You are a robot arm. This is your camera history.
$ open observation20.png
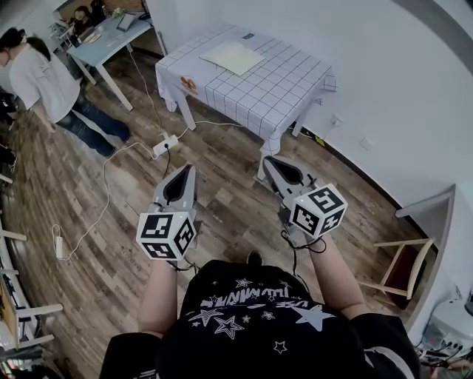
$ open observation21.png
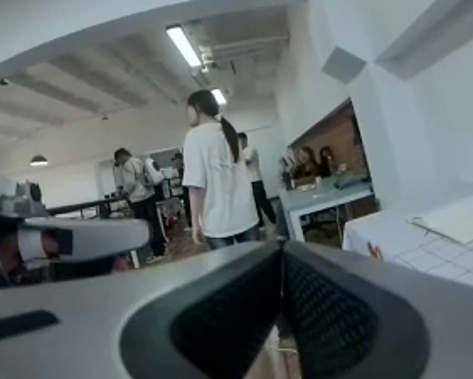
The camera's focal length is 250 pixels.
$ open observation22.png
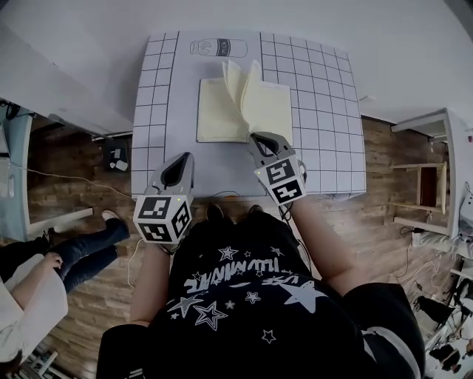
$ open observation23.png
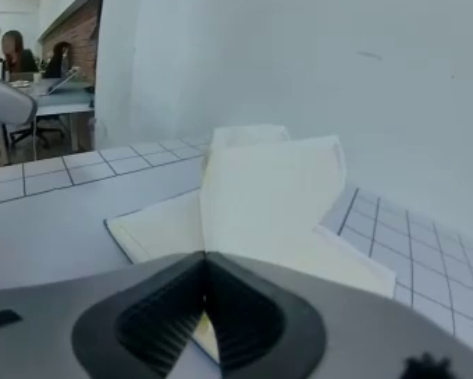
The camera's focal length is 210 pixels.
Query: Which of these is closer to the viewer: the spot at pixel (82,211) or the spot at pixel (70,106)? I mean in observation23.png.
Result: the spot at pixel (82,211)
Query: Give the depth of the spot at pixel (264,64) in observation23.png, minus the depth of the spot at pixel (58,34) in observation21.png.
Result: -3.1 ft
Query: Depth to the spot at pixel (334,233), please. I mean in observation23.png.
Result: 1.0 ft
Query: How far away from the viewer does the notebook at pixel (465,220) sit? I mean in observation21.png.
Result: 1.9 ft
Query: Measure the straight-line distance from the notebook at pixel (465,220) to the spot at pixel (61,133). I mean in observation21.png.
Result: 24.5 ft
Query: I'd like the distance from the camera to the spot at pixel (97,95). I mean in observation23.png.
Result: 2.4 ft
